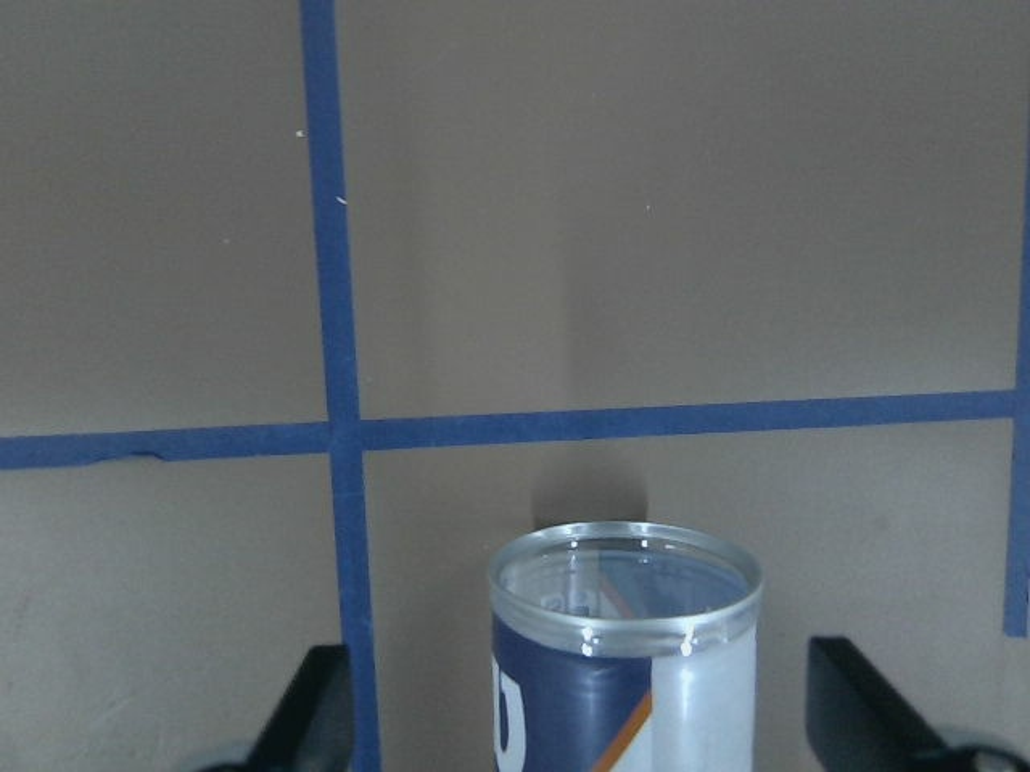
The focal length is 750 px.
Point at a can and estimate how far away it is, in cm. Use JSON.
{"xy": [599, 647], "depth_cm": 17.9}
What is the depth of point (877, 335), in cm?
25.2
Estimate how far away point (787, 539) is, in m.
0.256
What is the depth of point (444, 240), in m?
0.231
